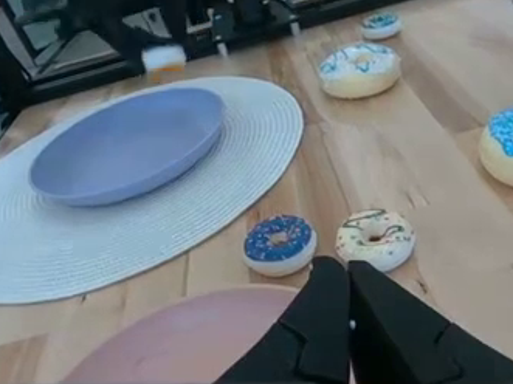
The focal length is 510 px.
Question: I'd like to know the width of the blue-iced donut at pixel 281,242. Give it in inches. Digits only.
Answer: 1.8

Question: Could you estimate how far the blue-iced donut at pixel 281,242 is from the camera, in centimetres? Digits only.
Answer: 32.6

